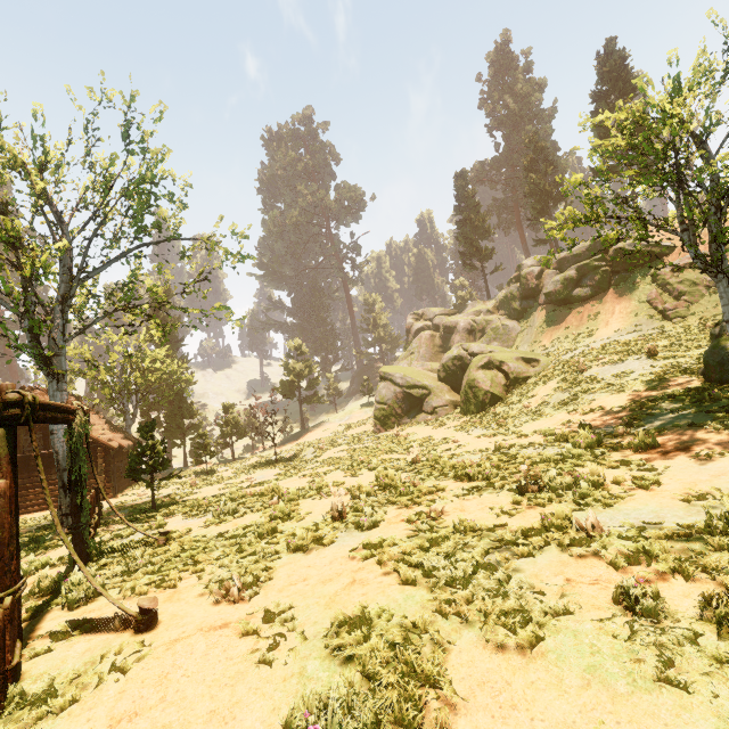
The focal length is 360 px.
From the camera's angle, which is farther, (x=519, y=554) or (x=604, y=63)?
(x=604, y=63)

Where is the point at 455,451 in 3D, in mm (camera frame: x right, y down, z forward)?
(3659, 3521, 14727)

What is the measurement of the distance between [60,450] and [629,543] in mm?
16797

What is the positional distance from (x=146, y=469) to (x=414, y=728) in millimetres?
14269

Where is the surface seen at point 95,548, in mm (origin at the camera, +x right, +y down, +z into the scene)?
(-6657, 4546, 9008)

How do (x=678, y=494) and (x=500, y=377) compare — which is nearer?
(x=678, y=494)

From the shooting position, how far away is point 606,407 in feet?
45.3

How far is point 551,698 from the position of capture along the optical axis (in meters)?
3.13

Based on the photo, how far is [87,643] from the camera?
16.8ft

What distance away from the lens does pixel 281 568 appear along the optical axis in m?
6.55

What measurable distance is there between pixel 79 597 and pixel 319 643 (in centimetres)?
486

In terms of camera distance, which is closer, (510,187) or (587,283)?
(587,283)

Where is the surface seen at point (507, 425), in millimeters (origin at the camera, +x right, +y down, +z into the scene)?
(6735, 2871, 17172)

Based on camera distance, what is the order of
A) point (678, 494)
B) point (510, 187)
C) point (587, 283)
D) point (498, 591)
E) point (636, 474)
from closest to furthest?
point (498, 591) → point (678, 494) → point (636, 474) → point (587, 283) → point (510, 187)

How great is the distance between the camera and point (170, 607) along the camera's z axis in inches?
226

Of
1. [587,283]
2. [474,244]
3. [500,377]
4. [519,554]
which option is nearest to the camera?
[519,554]

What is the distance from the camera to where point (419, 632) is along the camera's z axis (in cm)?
417

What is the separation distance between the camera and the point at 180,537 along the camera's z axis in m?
9.37

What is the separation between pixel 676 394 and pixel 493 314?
960 inches

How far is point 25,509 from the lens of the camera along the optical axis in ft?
74.9

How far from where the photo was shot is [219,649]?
4562 millimetres

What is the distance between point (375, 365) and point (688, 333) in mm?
55515

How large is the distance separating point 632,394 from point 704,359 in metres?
2.38
